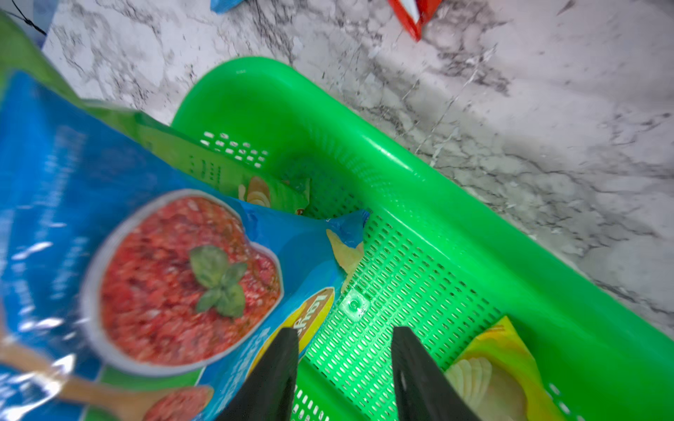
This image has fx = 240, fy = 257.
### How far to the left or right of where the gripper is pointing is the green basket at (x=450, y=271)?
10.2 centimetres right

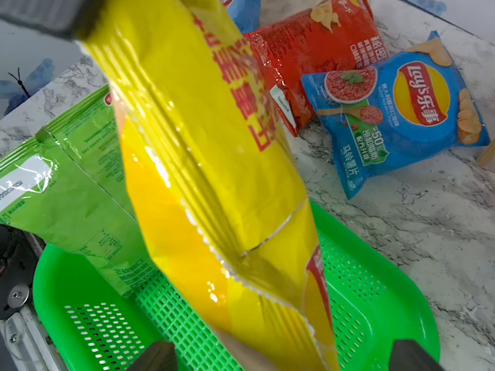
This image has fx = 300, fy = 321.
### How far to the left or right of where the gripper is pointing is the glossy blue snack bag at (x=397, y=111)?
15.2 centimetres right

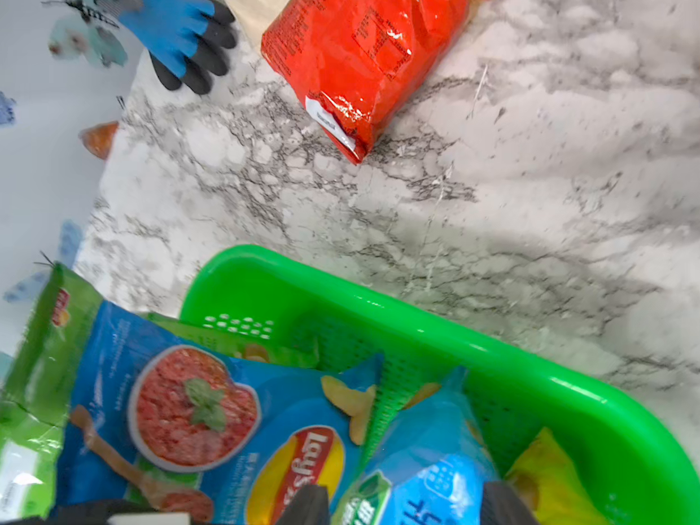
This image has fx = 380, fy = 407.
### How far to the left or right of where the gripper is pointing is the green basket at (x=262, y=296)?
12.3 centimetres left

